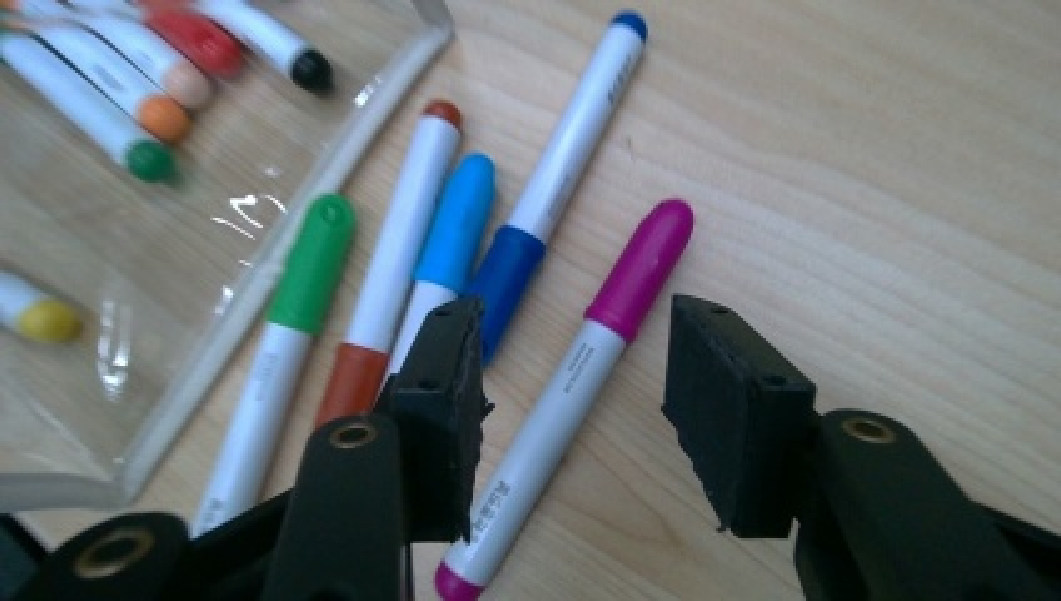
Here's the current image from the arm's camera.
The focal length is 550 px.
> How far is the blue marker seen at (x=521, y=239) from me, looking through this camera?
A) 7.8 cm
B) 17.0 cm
B
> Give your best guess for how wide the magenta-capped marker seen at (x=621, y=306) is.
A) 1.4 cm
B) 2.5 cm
A
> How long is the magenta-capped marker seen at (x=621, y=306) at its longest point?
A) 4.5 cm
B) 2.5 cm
A
